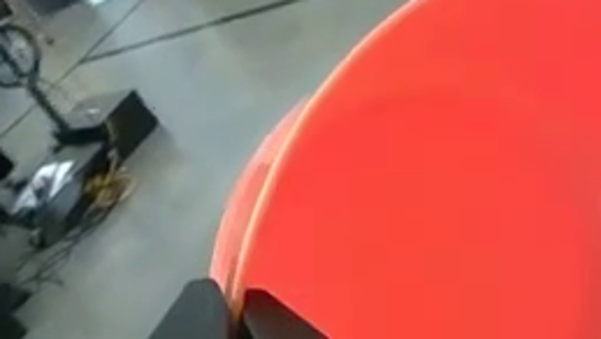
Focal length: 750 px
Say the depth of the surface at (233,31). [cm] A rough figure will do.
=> ~421 centimeters
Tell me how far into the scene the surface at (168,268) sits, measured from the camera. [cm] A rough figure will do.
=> ~261 centimeters
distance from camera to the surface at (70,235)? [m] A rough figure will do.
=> ~3.23 meters
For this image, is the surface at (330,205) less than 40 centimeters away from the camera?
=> Yes
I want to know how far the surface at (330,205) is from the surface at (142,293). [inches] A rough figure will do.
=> ~99 inches
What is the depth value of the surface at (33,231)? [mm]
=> ~3251 millimeters
